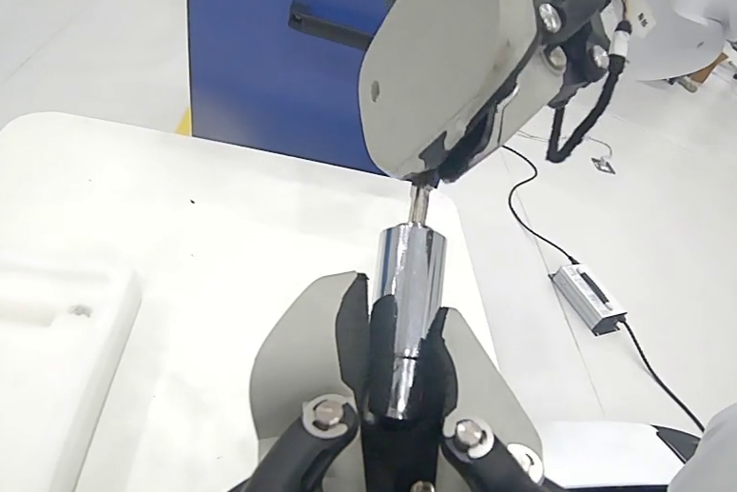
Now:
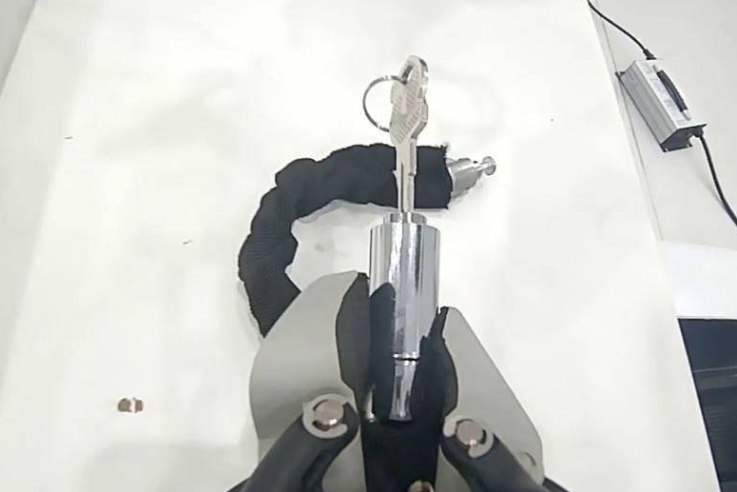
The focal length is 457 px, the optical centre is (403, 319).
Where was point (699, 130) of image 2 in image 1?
[622, 317]
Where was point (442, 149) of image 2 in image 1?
hidden
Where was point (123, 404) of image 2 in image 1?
out of view
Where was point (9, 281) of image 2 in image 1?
[118, 484]
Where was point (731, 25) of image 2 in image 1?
[643, 228]
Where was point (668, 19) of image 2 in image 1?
[589, 229]
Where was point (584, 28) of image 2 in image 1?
[472, 298]
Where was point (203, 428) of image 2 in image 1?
out of view
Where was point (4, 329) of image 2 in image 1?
out of view
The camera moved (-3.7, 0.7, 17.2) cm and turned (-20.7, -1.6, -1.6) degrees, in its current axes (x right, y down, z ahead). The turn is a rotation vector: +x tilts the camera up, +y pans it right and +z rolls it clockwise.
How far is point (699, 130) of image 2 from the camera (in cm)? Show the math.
Match in image 1: (622, 317)
Lens distortion: too large to triangulate
Depth ≈ 127.2 cm
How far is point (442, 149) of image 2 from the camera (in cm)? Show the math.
Match in image 1: hidden, so can't triangulate
Depth ≈ 24.5 cm
